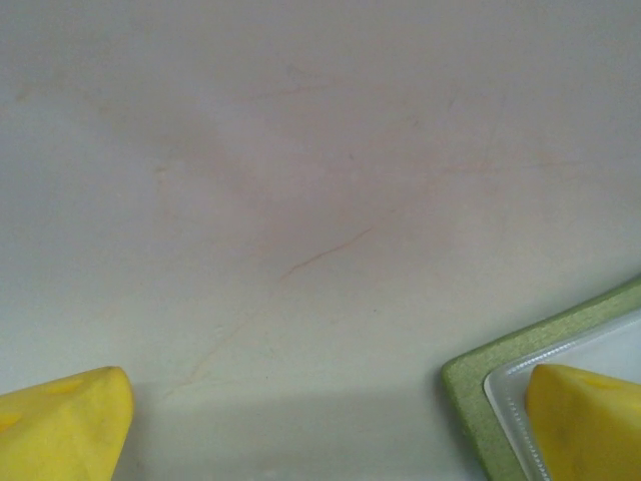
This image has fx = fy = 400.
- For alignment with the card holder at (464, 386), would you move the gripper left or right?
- right
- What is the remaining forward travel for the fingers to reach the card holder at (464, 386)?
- about 0.008 meters
